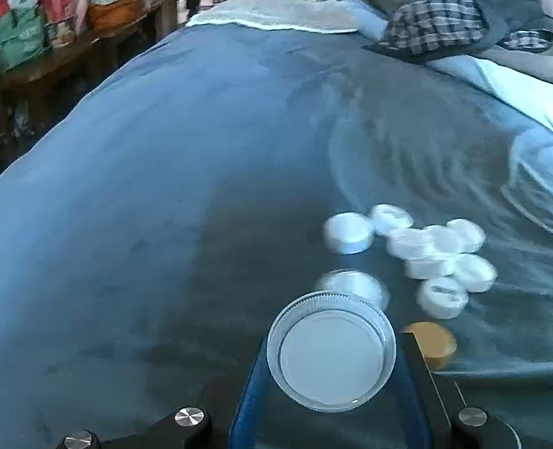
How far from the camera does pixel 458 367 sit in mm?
186

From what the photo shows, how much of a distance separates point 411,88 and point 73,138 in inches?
20.04

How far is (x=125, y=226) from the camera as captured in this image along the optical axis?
268 mm

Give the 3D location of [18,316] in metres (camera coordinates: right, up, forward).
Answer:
(-0.166, -0.054, 0.196)

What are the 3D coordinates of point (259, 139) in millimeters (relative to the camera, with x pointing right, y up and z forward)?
(-18, 86, 379)

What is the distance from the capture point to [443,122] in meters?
0.483

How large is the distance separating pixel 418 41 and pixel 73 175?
71.0cm

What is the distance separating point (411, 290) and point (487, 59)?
715mm

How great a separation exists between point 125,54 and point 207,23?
78.5 centimetres

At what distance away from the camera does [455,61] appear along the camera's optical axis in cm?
68.0

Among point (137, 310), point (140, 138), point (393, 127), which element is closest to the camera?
point (137, 310)

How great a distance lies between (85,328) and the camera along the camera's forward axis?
0.196 m

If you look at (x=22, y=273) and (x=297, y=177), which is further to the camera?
(x=297, y=177)

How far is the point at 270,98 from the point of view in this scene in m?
0.461

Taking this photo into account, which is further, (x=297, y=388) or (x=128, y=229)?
(x=128, y=229)

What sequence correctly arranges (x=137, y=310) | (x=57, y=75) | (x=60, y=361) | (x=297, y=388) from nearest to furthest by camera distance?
1. (x=297, y=388)
2. (x=60, y=361)
3. (x=137, y=310)
4. (x=57, y=75)

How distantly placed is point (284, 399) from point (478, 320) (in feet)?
0.448

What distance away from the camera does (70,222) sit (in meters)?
0.267

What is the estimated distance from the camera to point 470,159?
40.4cm

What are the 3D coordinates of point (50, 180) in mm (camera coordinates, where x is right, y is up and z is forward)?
(-212, 43, 310)

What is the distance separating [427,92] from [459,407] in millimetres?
608

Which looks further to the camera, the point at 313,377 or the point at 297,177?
the point at 297,177

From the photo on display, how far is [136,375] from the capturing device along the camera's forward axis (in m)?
0.176
